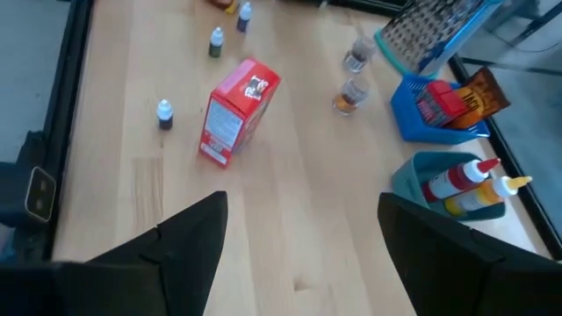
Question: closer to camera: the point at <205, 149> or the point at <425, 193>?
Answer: point at <205, 149>

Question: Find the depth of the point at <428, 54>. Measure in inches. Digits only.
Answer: 21.5

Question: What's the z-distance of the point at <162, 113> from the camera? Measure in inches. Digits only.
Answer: 13.2

